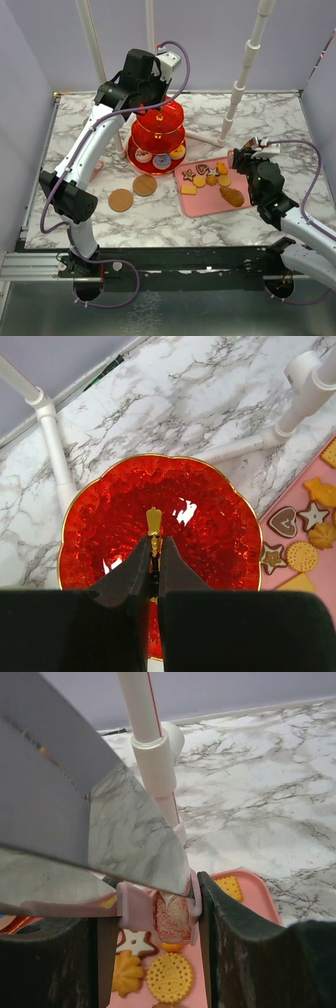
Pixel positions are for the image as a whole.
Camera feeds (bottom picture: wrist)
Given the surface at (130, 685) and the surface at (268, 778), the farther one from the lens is the surface at (268, 778).
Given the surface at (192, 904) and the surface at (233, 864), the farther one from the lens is the surface at (233, 864).
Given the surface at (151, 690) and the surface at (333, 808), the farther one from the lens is the surface at (333, 808).
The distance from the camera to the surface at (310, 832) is 36 centimetres.
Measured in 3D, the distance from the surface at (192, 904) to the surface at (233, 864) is 25 centimetres.
